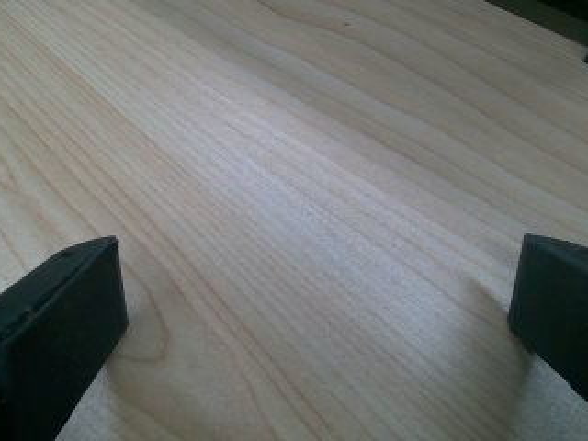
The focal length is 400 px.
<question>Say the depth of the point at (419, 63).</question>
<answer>13.7 centimeters.</answer>
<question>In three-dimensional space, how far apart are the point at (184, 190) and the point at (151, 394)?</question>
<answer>5.3 centimeters.</answer>
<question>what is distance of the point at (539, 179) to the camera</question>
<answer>11.7 centimeters.</answer>
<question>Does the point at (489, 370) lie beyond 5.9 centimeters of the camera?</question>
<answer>Yes.</answer>
